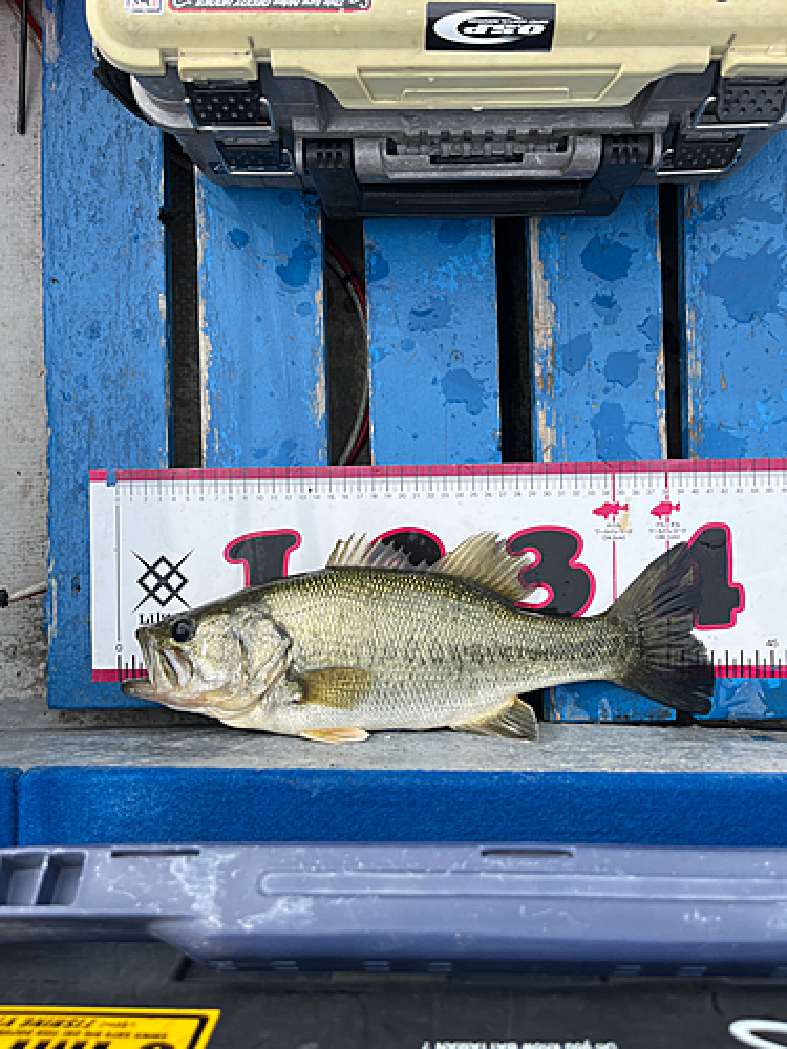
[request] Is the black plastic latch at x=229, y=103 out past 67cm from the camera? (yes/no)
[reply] No.
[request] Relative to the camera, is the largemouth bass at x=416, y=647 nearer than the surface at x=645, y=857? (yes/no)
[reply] No.
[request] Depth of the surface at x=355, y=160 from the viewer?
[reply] Roughly 58.2cm.
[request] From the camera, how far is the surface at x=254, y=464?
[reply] Roughly 67.0cm.
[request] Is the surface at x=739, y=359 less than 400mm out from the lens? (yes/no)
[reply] No.
